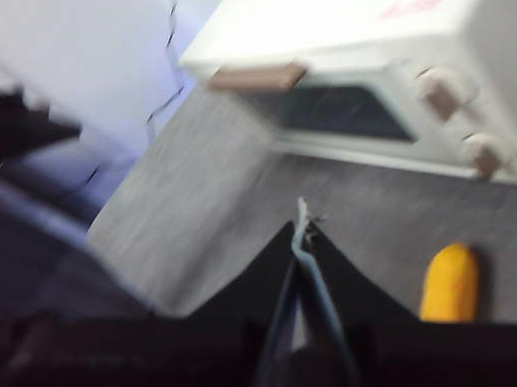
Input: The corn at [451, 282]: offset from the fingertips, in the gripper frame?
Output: 11.5 cm to the right, 15.3 cm down, 17.1 cm forward
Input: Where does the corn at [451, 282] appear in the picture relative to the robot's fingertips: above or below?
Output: below
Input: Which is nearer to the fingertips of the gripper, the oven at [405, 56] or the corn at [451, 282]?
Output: the oven
